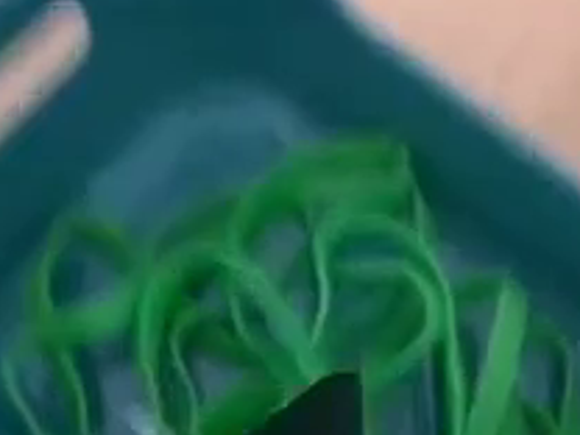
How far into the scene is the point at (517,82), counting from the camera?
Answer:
That's 20.2 cm.
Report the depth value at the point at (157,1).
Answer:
About 16.3 cm.
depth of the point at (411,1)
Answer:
Approximately 20.8 cm.
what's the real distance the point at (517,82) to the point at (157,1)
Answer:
It's about 8.4 cm.
